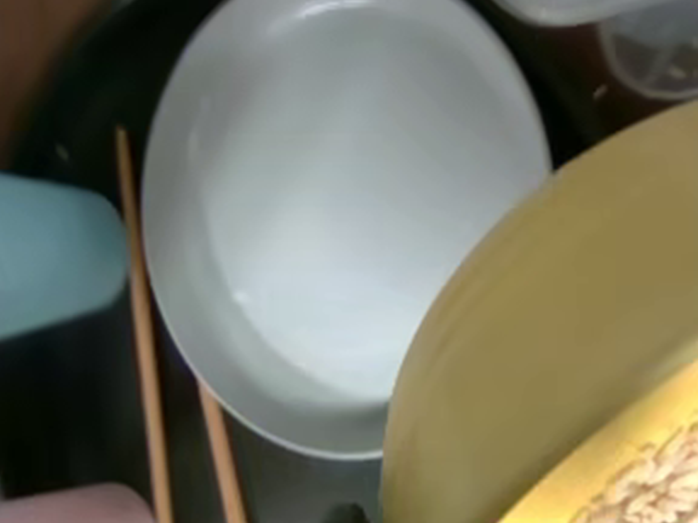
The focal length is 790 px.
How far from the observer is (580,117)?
0.831ft

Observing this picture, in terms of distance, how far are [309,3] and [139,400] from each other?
211 millimetres

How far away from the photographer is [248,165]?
0.34m

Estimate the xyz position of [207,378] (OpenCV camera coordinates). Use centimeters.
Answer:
(-6.0, 5.0, 34.1)

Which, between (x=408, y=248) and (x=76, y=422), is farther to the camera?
(x=76, y=422)

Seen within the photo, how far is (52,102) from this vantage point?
15.38 inches

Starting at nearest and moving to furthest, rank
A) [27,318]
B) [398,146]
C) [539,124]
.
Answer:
[539,124] < [398,146] < [27,318]

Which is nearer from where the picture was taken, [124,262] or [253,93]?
[253,93]

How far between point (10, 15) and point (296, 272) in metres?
0.24

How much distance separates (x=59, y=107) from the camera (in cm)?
39.3

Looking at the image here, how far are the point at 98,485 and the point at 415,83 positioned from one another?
0.26m

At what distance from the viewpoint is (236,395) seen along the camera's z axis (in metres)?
0.34

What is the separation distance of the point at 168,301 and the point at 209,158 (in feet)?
0.21

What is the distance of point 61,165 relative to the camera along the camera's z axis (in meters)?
0.41

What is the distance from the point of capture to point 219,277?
13.86 inches

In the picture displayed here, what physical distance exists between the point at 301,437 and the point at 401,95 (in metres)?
0.14

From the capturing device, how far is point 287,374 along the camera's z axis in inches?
13.39

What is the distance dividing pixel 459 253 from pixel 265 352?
10.4 centimetres

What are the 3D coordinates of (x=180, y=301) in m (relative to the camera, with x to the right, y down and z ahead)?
(-0.073, 0.017, 0.347)

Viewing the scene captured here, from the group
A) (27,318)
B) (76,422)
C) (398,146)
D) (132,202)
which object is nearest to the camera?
(398,146)

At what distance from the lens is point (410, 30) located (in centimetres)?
28.9

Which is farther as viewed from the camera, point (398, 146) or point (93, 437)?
point (93, 437)

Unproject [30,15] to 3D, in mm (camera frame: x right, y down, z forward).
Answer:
(-171, -132, 426)
